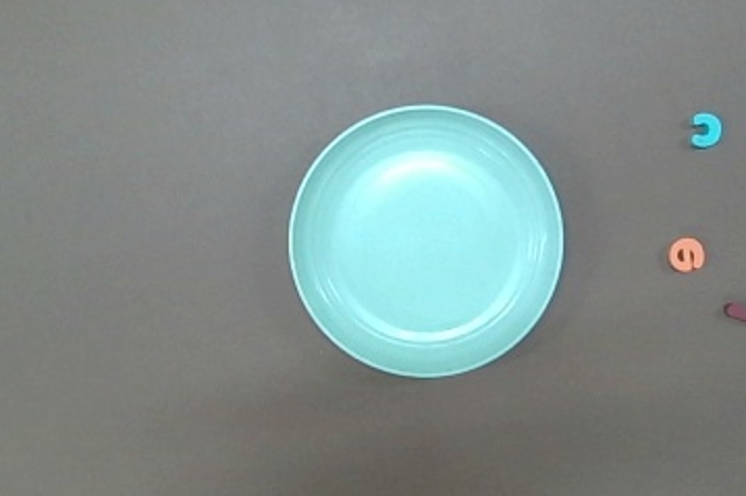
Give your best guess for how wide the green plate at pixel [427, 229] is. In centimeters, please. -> 19.6 centimeters.
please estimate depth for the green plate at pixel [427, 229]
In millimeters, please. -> 599 millimeters.
